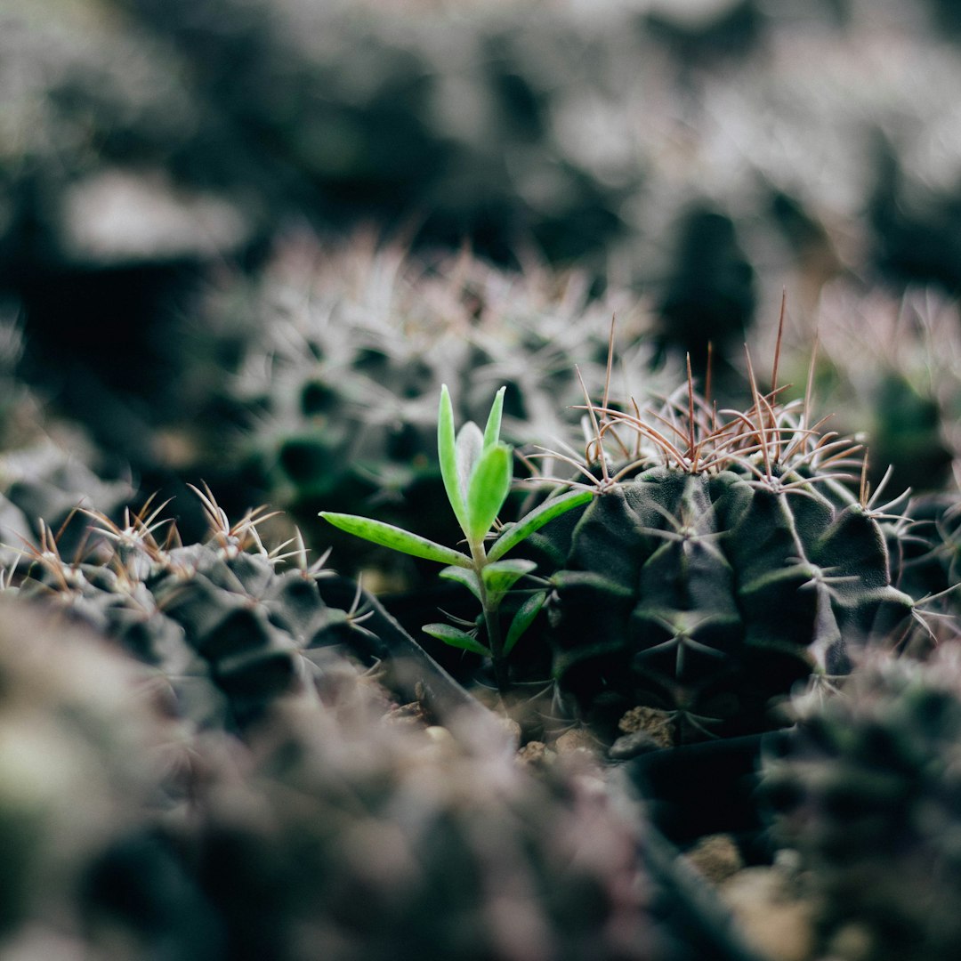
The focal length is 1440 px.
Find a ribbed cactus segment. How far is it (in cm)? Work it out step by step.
Position in the image: (713, 564)
Edges: (554, 665), (854, 464)
Size in the image = √((854 − 554)² + (665 − 464)²) = 361 px
Physical size ≈ 5.6 cm
Depth = focal length × physical size / size in the image = 1440 × 5.6 / 361 = 22.3 cm
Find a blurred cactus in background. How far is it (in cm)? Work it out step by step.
Position in the image: (397, 368)
Edges: (231, 407), (643, 318)
Size in the image = √((643 − 231)² + (407 − 318)²) = 422 px
Physical size ≈ 8.0 cm
Depth = focal length × physical size / size in the image = 1440 × 8.0 / 422 = 27.3 cm
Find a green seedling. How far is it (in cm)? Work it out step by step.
Position in the image: (481, 531)
Edges: (444, 384), (502, 690)
Size in the image = √((502 − 444)² + (690 − 384)²) = 311 px
Physical size ≈ 4.8 cm
Depth = focal length × physical size / size in the image = 1440 × 4.8 / 311 = 22.2 cm
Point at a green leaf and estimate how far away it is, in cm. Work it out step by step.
Position in the image: (395, 537)
Edges: (320, 512), (472, 562)
Size in the image = √((472 − 320)² + (562 − 512)²) = 160 px
Physical size ≈ 2.5 cm
Depth = focal length × physical size / size in the image = 1440 × 2.5 / 160 = 22.5 cm
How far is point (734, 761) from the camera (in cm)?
21.7
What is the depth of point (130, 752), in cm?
16.8
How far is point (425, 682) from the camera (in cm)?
22.6
